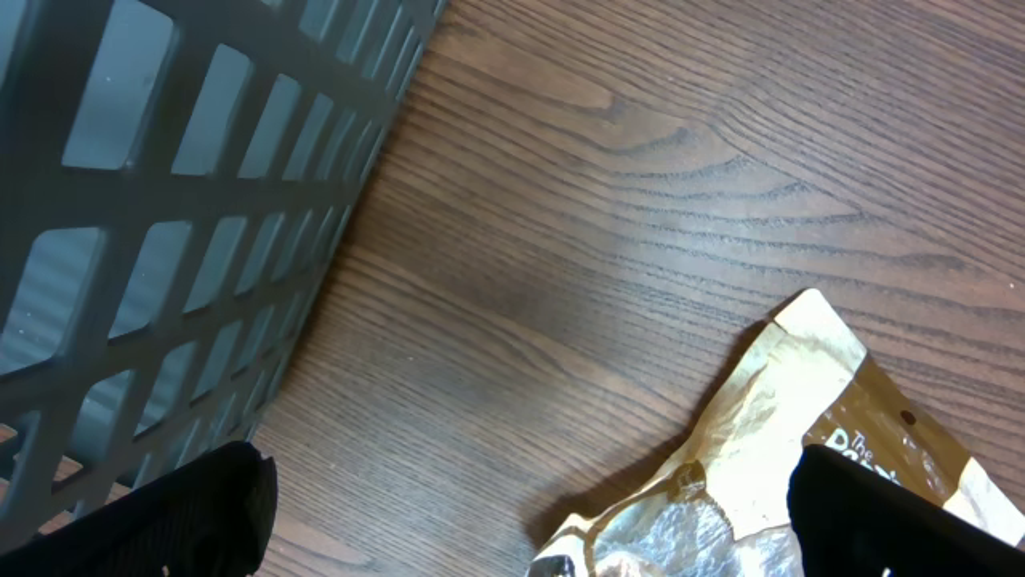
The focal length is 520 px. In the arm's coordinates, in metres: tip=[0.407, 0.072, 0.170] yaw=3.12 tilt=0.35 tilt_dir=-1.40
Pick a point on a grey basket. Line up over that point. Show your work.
Grey basket: pixel (197, 111)
Where the gripper would land: (536, 316)
Offset right in the picture ≈ -0.058 m
Offset up in the picture ≈ 0.066 m
Picture right, in the arm's axes = (cos(yaw), sin(yaw)) = (cos(3.12), sin(3.12)) = (-1.000, 0.022)
Picture up, in the arm's axes = (-sin(yaw), cos(yaw)) = (-0.022, -1.000)
Move = offset right × picture right + offset up × picture up = -0.058 × (-1.000, 0.022) + 0.066 × (-0.022, -1.000) = (0.057, -0.067) m
Target = tip + move = (0.407, 0.072) + (0.057, -0.067) = (0.464, 0.005) m
Distance to move = √(0.057² + (-0.067)²) = 0.088 m
Lined up already (within 0.02 m)? 0.088 ≥ 0.02, so no
